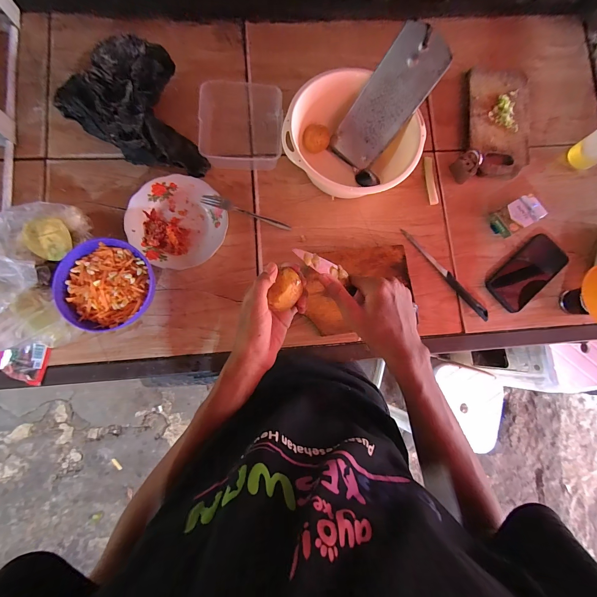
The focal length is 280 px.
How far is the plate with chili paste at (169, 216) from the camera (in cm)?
54.7
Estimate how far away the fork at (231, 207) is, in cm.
56.8
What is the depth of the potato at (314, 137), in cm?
58.5
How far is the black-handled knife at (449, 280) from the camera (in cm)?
57.5
